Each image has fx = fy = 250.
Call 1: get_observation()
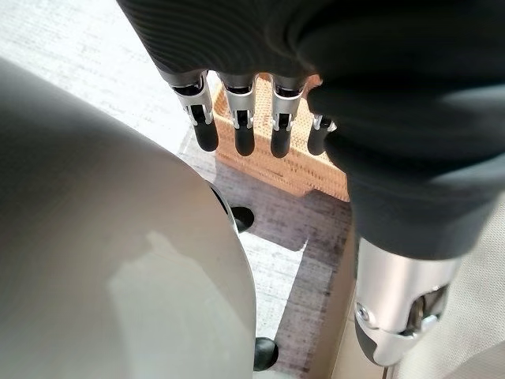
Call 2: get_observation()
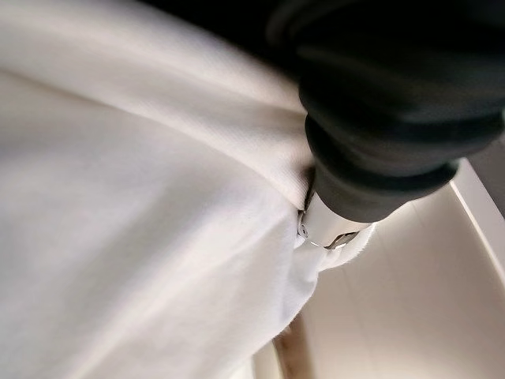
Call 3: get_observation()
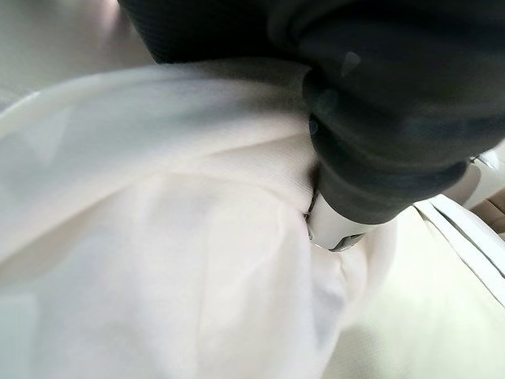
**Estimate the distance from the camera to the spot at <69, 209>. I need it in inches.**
3.5 inches

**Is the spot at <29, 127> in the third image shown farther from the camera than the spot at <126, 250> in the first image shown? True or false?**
true

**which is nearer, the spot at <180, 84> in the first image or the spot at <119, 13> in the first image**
the spot at <180, 84> in the first image

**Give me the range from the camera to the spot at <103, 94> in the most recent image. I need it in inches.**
3.5 inches

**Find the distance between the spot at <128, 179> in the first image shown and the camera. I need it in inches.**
2.7 inches

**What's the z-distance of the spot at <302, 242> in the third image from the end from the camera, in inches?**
25.7 inches

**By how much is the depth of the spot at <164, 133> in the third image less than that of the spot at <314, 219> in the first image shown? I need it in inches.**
23.1 inches

